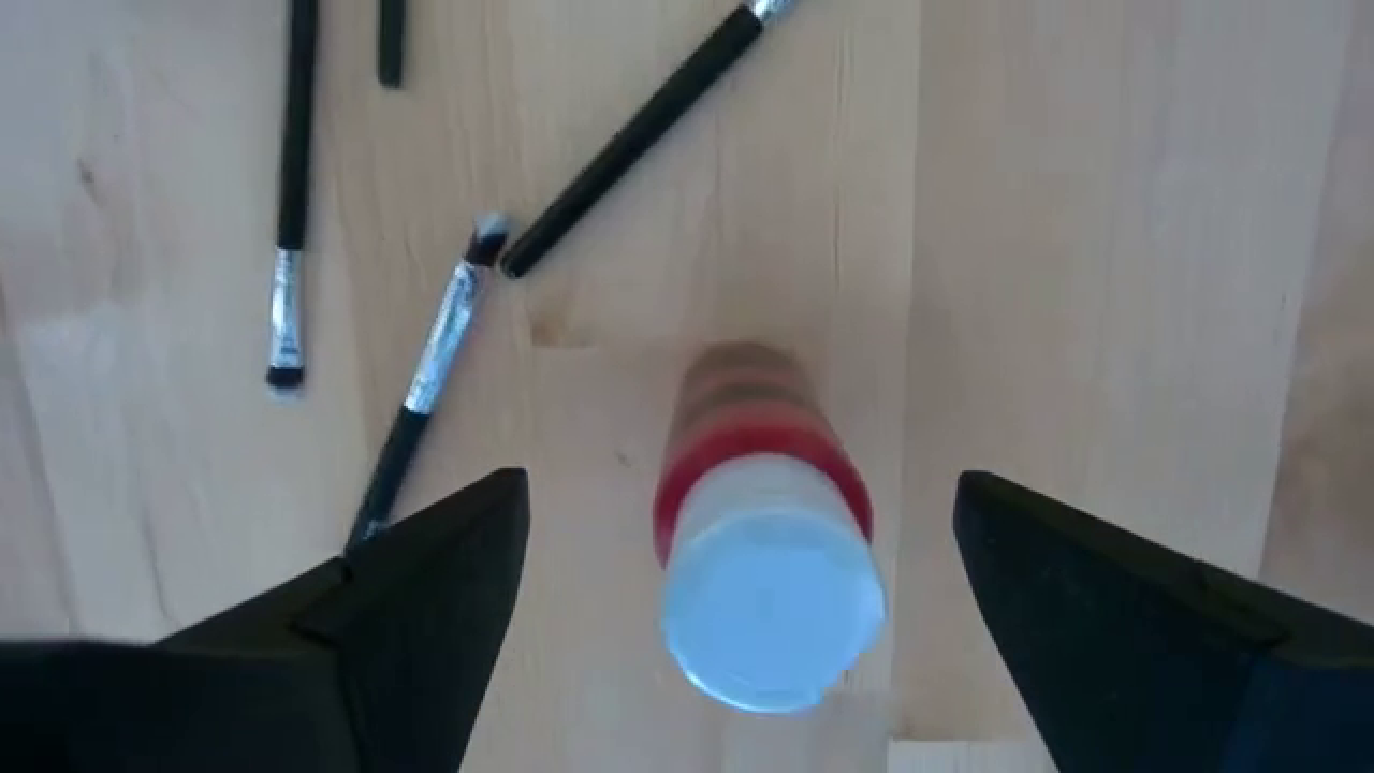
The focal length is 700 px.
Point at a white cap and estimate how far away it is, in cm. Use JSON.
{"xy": [776, 610], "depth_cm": 8.1}
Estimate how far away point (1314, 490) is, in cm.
17.5
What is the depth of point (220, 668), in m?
0.046
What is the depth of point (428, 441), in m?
0.185
